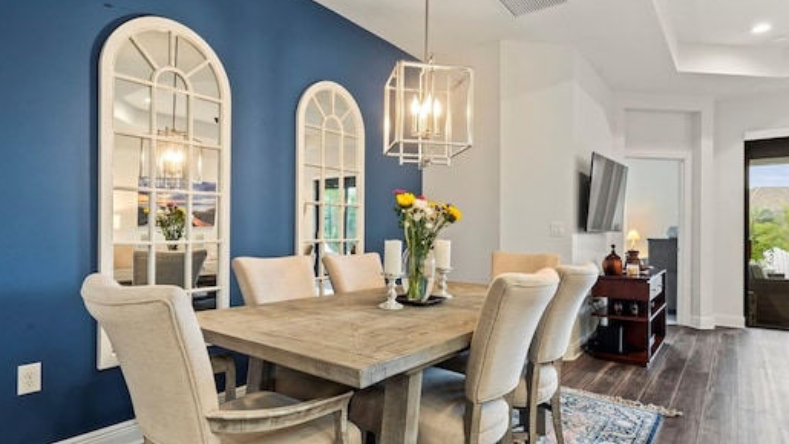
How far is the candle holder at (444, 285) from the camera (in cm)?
248.8
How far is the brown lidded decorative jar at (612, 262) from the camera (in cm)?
425.0
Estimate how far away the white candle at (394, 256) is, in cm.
209.2
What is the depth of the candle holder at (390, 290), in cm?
212.0
